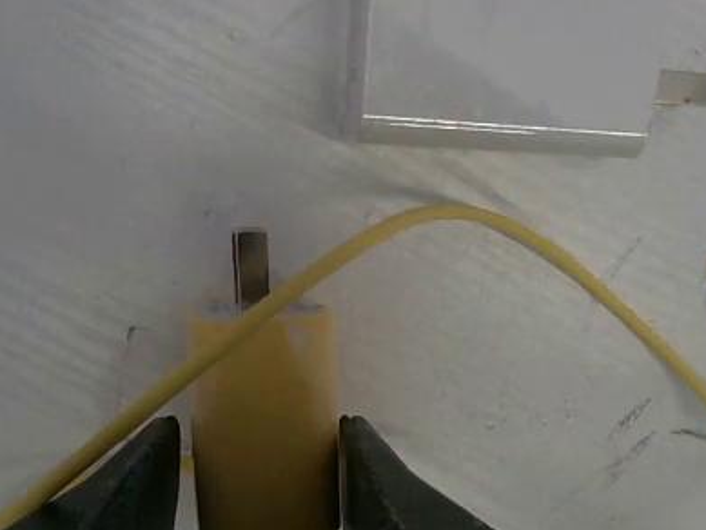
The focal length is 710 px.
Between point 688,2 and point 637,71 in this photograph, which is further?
point 688,2

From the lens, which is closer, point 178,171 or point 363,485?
point 363,485

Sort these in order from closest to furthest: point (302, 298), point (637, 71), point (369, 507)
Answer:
point (369, 507)
point (637, 71)
point (302, 298)

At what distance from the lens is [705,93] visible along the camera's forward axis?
149 mm

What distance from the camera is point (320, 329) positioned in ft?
0.44

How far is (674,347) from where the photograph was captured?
176 millimetres

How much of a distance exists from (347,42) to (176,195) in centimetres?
4.9

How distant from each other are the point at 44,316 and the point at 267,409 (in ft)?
0.20

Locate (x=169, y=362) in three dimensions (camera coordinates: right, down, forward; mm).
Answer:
(-43, 23, 161)

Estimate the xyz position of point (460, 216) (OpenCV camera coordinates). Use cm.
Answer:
(2.4, -1.1, 16.4)

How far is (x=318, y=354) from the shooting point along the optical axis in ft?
0.43

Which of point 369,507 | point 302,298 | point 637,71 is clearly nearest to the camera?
point 369,507

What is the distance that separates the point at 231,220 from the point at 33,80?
0.05m

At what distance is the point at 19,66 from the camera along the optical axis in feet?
0.48

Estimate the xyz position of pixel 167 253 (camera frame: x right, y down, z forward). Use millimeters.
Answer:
(-42, -3, 157)

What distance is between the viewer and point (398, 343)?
0.548 ft

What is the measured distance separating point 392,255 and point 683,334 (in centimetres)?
7.4

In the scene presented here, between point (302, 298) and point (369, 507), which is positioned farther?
point (302, 298)

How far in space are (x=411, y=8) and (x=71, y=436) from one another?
0.393 feet

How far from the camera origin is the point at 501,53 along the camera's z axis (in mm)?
134

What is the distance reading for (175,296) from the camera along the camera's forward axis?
0.520 ft

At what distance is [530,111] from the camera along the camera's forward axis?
13.6 centimetres
